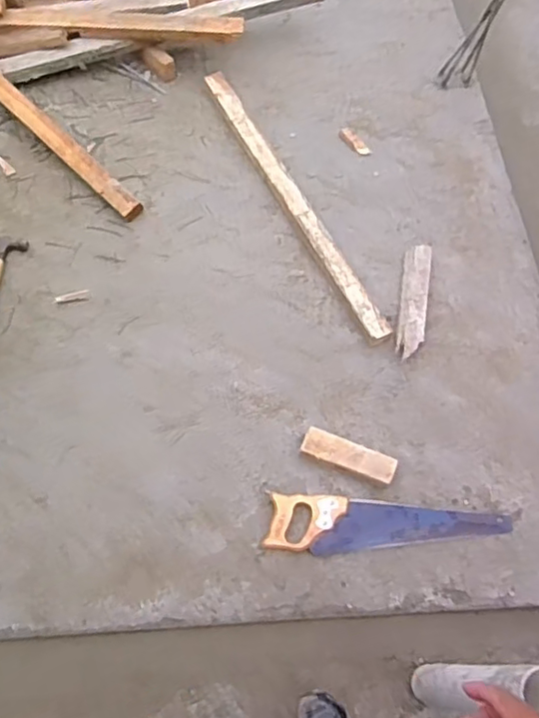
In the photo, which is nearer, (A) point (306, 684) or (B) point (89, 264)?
(A) point (306, 684)

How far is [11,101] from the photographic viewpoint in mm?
1723

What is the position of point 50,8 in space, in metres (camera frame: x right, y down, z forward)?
(-0.653, -1.036, 1.852)

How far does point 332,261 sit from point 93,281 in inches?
24.45

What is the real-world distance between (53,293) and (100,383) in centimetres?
29.5

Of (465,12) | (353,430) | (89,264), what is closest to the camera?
(353,430)

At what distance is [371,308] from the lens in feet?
5.024

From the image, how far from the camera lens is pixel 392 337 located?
1.509m

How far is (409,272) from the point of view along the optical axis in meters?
1.603

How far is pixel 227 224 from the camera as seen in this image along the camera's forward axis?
167.1 centimetres

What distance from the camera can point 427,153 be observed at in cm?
181.7

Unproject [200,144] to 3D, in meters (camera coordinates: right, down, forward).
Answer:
(-0.203, -0.619, 1.800)

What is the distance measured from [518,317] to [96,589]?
1203 millimetres

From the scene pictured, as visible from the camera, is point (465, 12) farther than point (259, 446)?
Yes

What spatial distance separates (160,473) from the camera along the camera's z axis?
4.437 ft

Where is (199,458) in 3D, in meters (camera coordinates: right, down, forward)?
(-0.161, 0.228, 1.361)

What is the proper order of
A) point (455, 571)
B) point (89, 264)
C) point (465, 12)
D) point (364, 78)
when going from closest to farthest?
point (455, 571)
point (89, 264)
point (364, 78)
point (465, 12)

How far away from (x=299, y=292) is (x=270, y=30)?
0.965 meters

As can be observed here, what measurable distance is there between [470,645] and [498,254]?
0.982 m

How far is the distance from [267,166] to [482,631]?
1283 mm

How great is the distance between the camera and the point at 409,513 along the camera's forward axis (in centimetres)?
132.9

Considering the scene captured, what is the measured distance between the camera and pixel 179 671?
1.192 metres

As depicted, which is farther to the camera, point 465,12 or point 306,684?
point 465,12
